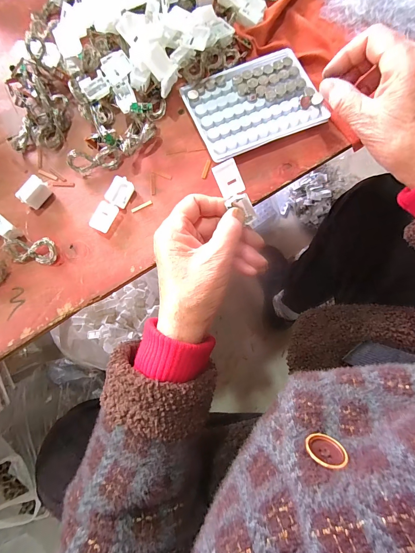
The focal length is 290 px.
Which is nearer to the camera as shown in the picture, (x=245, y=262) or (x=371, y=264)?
(x=245, y=262)

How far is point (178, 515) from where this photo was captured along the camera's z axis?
0.761 feet

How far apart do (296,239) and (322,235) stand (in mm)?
360

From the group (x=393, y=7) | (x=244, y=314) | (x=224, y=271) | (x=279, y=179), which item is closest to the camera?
(x=224, y=271)

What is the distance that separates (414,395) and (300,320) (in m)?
0.194

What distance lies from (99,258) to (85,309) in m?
0.498

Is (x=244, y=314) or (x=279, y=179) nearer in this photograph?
(x=279, y=179)

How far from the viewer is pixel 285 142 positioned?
29.4 cm

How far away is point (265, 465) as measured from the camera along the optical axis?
190 mm

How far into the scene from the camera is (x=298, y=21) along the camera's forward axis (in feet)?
1.068

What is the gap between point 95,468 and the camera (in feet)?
0.725

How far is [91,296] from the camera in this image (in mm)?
264

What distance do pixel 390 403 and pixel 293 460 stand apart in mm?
87

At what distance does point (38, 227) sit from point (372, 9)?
43.9 centimetres

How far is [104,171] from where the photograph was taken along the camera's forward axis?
0.290m

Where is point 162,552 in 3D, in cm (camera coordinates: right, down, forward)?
(-3.4, 20.8, 21.6)

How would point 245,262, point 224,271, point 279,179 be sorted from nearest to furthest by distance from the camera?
point 224,271 → point 245,262 → point 279,179

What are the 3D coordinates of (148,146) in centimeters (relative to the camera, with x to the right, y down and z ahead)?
(-6.1, -13.5, 29.4)

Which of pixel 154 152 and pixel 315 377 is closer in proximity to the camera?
pixel 315 377

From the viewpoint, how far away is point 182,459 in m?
0.224

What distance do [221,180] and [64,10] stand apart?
0.271 metres

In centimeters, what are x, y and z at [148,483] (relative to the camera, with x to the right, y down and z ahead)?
(-4.3, 15.0, 20.8)

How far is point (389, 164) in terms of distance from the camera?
9.53 inches
